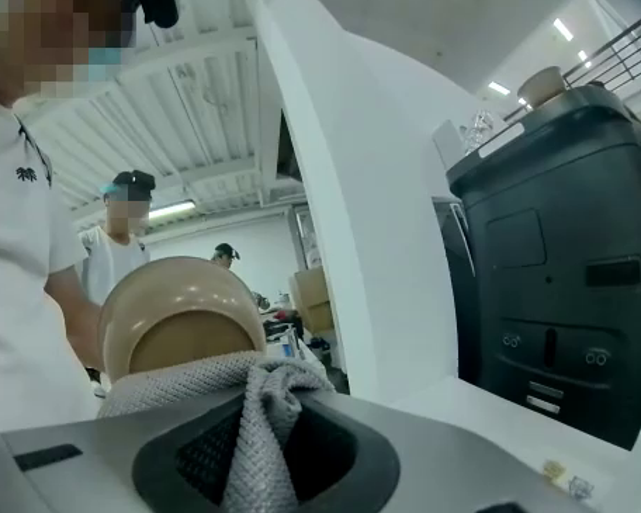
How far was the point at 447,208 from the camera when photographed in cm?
95.2

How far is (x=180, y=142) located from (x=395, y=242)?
8.210 ft

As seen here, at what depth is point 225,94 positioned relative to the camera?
1.566 metres

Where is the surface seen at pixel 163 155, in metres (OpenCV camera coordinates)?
(-1.706, -1.226, 1.905)

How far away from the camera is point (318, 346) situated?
1.963 m

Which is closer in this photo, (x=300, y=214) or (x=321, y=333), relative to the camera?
(x=321, y=333)

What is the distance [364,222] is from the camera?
0.465 m

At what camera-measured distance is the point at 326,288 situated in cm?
155.2

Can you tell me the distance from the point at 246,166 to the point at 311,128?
7.673ft

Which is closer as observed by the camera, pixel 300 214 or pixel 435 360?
pixel 435 360

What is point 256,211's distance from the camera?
135.71 inches

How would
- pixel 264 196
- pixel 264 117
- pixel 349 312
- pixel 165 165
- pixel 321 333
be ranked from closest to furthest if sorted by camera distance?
1. pixel 349 312
2. pixel 321 333
3. pixel 264 117
4. pixel 165 165
5. pixel 264 196

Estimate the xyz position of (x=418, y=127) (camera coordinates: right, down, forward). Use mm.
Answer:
(909, -1160, 1774)

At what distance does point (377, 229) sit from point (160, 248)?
3.793 m

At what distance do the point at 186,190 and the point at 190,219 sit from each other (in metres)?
0.920

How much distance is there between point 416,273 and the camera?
480 mm

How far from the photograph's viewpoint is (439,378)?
461 millimetres
